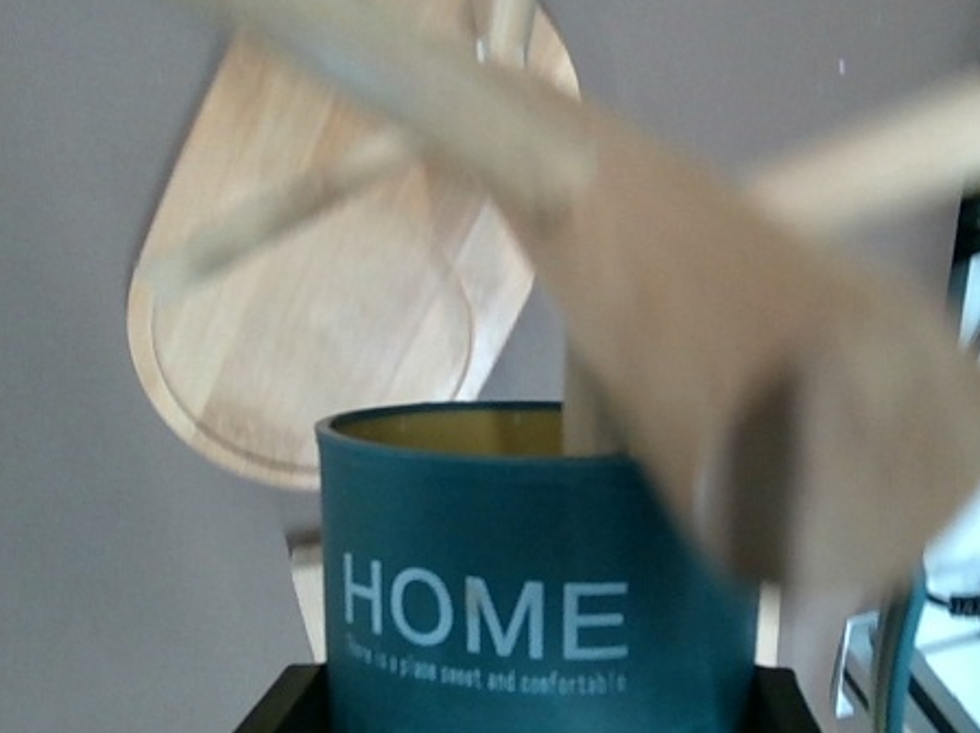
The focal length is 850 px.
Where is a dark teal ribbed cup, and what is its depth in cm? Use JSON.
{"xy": [538, 655], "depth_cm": 11.5}
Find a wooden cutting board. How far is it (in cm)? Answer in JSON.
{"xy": [389, 302], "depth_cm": 33.3}
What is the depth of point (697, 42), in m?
0.33
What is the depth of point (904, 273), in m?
0.40
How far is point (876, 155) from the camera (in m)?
0.09
